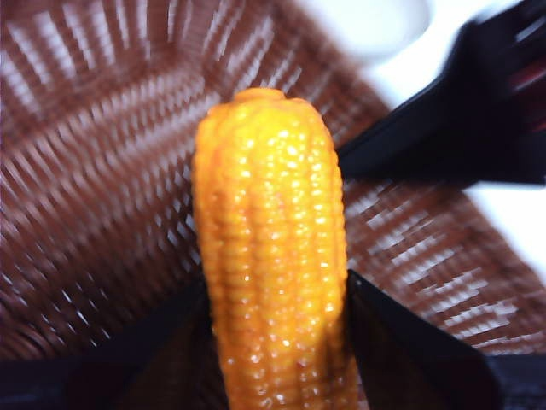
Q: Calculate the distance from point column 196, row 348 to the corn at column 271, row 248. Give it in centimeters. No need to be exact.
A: 4
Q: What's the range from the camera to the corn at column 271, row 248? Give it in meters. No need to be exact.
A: 0.11
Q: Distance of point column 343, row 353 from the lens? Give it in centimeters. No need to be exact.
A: 11
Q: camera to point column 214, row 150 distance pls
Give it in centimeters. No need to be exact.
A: 11
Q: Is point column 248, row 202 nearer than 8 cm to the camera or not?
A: Nope
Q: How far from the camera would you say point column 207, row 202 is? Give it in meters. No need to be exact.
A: 0.11
